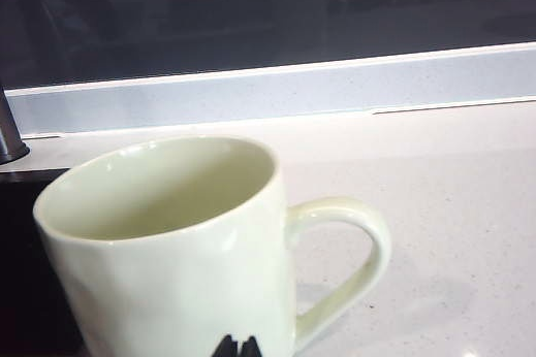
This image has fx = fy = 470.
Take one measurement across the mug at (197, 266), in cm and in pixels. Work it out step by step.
Actual size ≈ 10.4 cm
Edges: (76, 318), (354, 200)
Apparent size = sqrt((354 - 76)^2 + (318 - 200)^2) = 302 px
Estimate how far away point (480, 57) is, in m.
0.459
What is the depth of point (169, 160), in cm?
20.6
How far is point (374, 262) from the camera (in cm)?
17.2
